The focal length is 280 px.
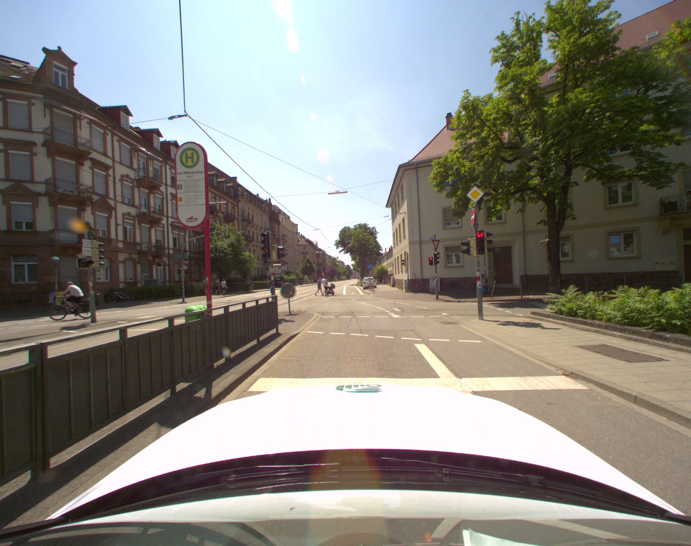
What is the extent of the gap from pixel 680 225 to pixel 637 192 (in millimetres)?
2627

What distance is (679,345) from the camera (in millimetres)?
4795

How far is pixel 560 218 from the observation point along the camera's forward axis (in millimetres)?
15286

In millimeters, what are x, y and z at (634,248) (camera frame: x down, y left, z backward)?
(-1415, -16978, -16012)

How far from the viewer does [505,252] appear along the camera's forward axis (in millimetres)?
20632

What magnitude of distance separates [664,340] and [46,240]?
32.7 metres

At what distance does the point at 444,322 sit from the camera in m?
9.45

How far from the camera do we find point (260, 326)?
260 inches

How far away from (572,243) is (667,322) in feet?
49.8

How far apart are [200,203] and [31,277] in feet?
88.0

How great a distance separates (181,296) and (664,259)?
3403cm

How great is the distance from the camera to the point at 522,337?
6.66 m

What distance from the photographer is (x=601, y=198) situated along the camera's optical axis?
55.4 feet

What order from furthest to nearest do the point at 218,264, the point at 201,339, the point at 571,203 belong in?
1. the point at 218,264
2. the point at 571,203
3. the point at 201,339

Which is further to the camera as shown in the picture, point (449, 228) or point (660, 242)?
point (449, 228)

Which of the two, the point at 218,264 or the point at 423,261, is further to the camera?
the point at 218,264

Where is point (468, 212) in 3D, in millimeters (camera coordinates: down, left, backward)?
(-4504, -9342, -21235)

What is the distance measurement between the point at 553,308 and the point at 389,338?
18.1 ft

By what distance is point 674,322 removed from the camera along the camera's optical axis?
514cm

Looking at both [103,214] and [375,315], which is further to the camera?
[103,214]

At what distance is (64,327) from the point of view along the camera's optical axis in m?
10.7

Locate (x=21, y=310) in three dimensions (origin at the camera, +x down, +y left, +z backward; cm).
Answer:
(254, 2174, -1974)

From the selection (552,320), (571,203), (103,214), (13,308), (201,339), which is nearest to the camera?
(201,339)
